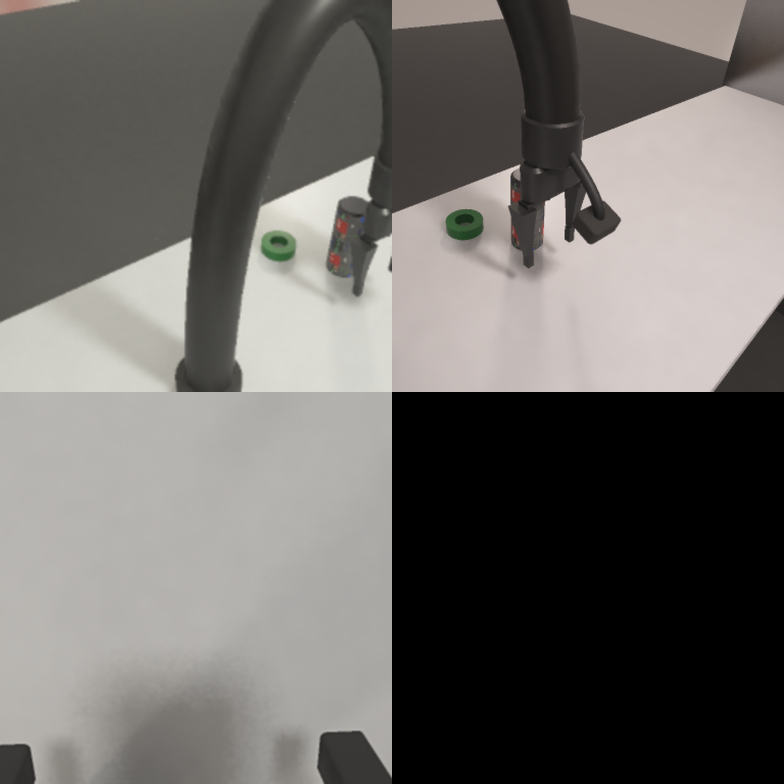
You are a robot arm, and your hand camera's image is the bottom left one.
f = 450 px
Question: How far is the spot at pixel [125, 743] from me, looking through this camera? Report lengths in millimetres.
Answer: 167 millimetres

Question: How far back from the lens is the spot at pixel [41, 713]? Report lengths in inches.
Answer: 6.3 inches

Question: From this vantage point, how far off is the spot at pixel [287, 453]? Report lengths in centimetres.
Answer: 13.6 centimetres

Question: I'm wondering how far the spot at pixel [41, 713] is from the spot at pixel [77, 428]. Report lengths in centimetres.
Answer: 10.0 centimetres

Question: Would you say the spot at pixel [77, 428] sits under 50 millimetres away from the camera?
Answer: No

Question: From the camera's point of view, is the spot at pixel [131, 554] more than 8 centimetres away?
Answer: Yes

